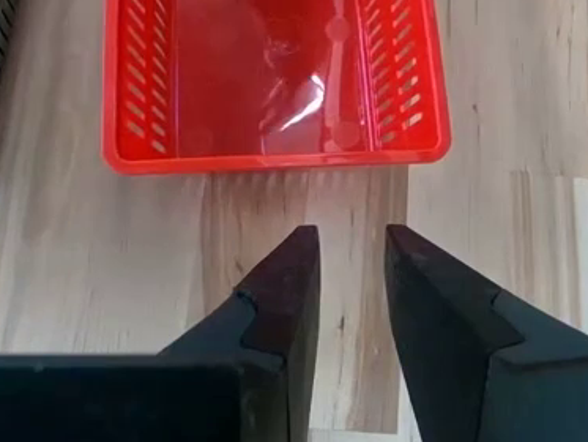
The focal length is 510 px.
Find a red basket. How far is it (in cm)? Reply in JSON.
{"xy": [273, 71], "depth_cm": 23.0}
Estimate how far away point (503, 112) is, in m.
0.237
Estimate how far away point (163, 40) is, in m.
0.218
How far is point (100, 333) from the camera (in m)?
0.198
